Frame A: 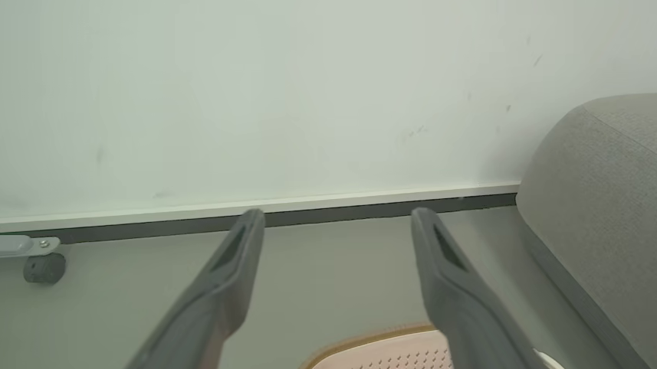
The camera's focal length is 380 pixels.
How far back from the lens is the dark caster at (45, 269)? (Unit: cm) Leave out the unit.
60.6
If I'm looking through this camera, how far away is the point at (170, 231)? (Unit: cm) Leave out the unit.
73.4
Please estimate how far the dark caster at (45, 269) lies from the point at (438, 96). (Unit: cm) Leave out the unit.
74.7
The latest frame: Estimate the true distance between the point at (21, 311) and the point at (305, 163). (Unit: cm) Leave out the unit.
54.1
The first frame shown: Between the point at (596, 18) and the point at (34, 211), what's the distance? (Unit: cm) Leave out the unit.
107.4
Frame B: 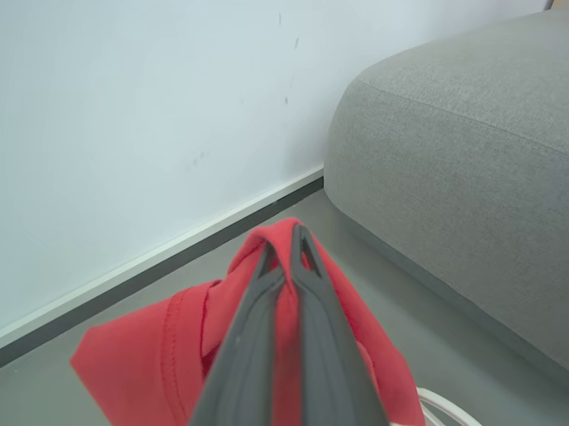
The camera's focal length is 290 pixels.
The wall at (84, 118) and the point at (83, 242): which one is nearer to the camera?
wall at (84, 118)
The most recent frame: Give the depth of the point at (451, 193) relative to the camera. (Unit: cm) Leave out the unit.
33.1
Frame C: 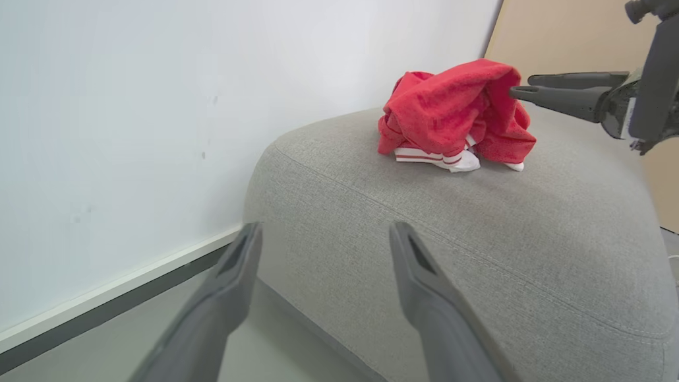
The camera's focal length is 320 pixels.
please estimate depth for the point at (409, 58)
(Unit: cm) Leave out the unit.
96.0
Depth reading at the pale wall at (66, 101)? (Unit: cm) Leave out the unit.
35.6
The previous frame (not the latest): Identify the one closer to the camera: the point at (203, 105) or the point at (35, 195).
point at (35, 195)
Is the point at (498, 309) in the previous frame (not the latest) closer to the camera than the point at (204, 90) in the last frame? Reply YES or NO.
YES.
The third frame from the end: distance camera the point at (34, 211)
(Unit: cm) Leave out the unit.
66.8
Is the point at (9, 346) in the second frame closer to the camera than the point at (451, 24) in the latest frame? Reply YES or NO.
YES.
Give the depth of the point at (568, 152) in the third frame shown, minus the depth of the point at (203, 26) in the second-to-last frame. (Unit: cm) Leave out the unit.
14.3
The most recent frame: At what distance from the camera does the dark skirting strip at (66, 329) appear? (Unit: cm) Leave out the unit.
43.4
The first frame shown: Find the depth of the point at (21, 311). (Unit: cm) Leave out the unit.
58.6
